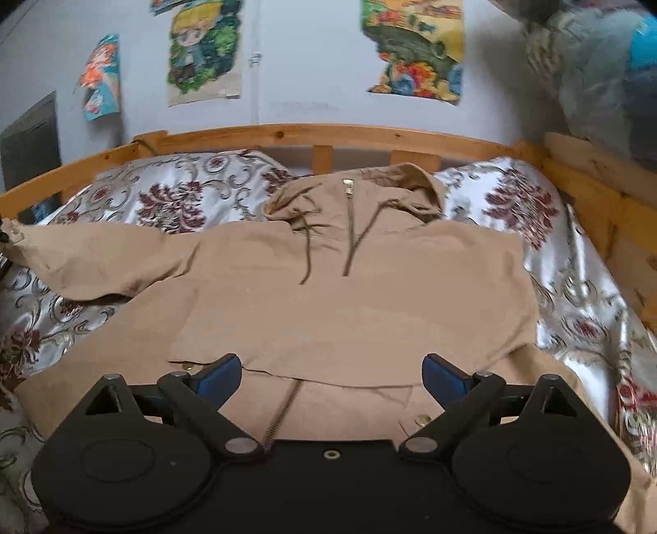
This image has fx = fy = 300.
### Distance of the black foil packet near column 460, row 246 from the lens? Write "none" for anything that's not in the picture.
none

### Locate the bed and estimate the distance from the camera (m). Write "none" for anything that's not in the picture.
column 583, row 296, 0.321 m

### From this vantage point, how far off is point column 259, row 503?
0.040 m

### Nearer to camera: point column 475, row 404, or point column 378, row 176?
point column 475, row 404

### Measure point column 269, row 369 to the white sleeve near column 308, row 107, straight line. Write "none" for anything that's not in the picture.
none

